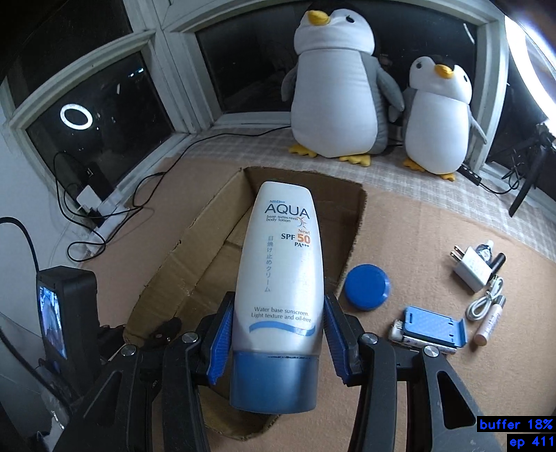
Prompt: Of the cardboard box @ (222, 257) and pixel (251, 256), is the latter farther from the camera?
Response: Nope.

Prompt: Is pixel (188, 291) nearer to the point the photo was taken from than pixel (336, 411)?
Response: Nope.

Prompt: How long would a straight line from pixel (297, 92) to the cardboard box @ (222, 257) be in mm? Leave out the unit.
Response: 295

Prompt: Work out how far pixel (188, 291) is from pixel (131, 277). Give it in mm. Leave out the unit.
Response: 134

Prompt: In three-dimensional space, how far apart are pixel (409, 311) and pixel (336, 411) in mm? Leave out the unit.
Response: 122

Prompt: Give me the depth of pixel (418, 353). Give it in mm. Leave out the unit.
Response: 67

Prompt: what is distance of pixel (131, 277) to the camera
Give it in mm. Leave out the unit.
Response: 286

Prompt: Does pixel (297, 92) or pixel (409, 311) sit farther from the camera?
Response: pixel (297, 92)

